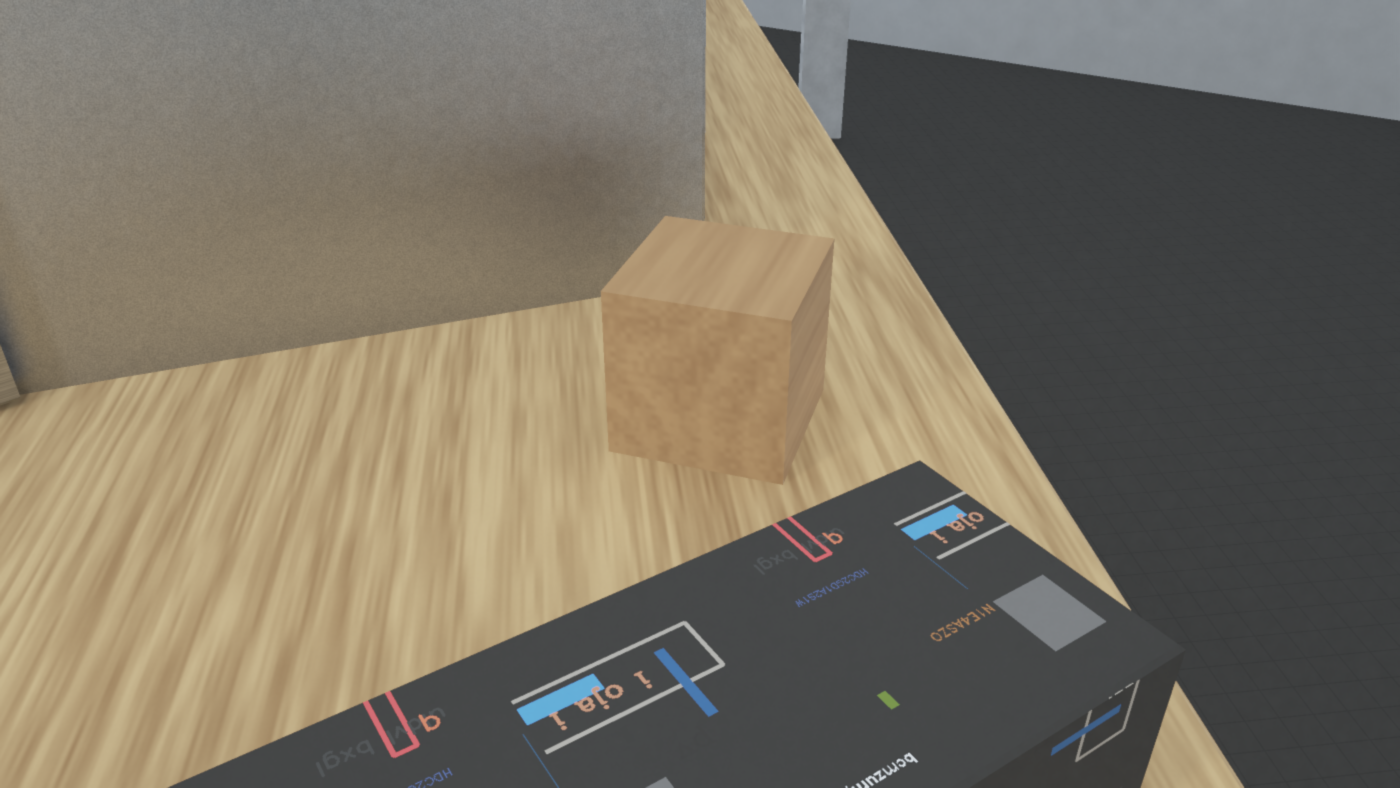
Depth reading at the block at (717, 346)?
Roughly 23.1cm.
Give the depth of the spot at pixel (713, 180) relative to the camera.
Roughly 39.2cm.
Taking depth into account, what's the distance between the block at (717, 346) and the spot at pixel (357, 153)?
Roughly 10.8cm.
Does the gap between the lens and the spot at pixel (357, 153) exceed 13cm? Write 1 for yes and 0 for no.
1
The spot at pixel (1261, 453) or the spot at pixel (284, 437), farther from camera?
The spot at pixel (1261, 453).
